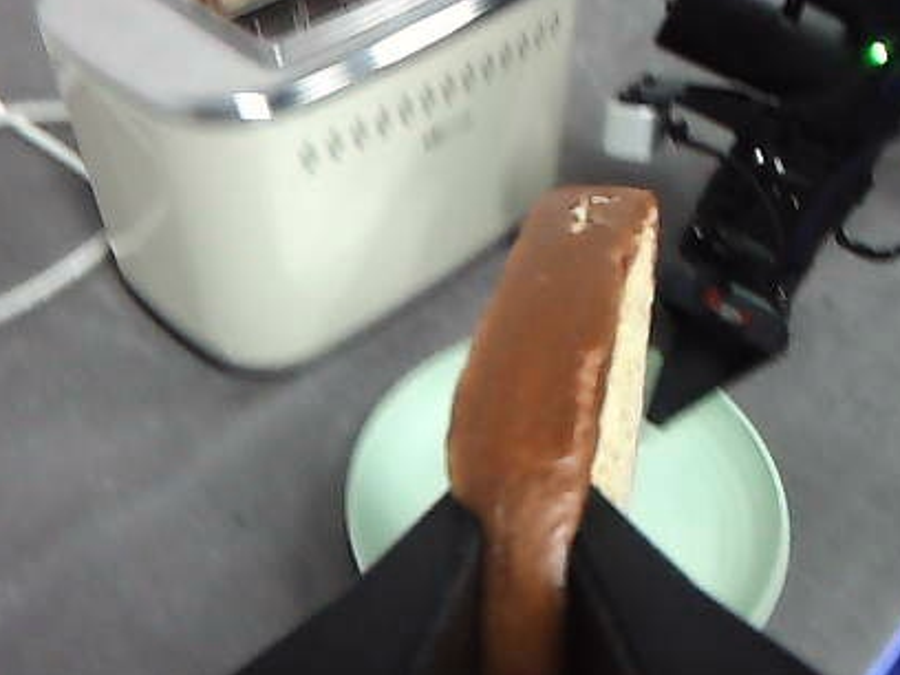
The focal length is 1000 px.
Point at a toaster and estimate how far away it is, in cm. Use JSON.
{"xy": [312, 153], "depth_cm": 42.2}
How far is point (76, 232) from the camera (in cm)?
59.6
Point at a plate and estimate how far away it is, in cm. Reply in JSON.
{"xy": [709, 495], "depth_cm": 47.9}
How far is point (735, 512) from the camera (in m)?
0.471
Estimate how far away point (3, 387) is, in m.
0.515
